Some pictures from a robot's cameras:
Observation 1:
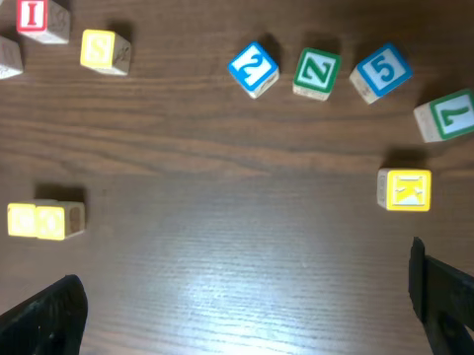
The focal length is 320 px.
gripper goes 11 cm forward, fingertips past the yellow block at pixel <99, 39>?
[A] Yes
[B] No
B
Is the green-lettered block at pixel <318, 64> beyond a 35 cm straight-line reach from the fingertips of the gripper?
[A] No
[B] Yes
A
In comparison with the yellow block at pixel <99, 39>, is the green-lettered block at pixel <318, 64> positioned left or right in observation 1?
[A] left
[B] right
B
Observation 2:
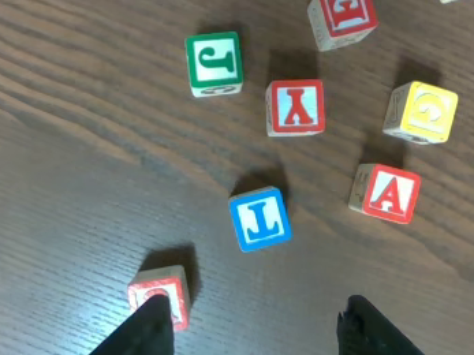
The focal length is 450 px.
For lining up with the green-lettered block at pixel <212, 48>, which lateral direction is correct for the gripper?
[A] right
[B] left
B
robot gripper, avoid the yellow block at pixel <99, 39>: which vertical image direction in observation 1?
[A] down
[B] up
A
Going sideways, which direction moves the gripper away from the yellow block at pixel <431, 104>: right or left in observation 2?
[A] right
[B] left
B
